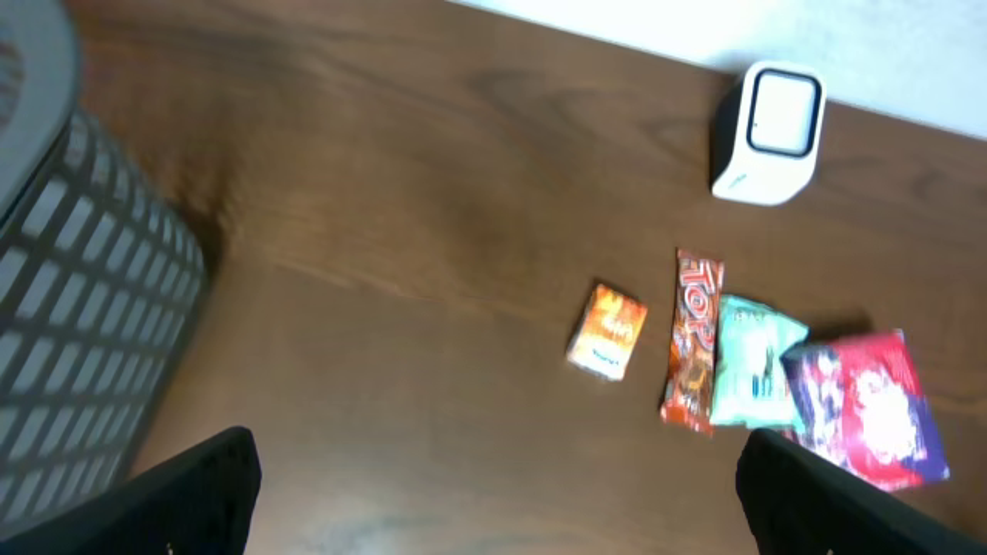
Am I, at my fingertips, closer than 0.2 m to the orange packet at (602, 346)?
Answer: Nope.
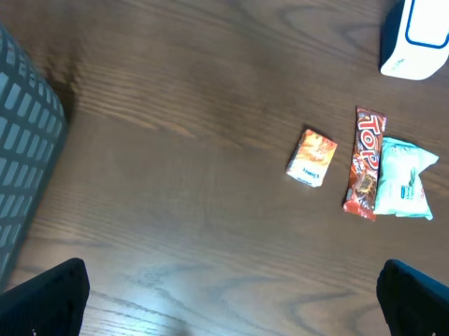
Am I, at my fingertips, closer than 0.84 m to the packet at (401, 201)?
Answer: Yep.
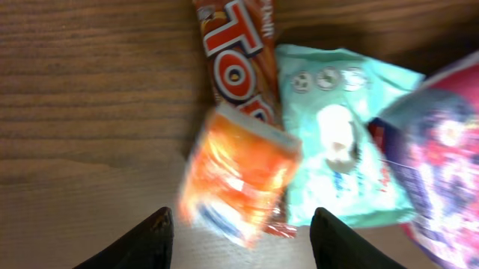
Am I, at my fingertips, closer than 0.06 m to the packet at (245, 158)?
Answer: Yep.
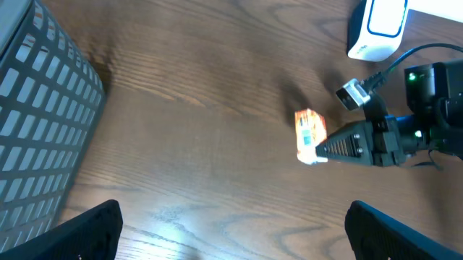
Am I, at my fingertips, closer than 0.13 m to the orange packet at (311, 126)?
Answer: Nope.
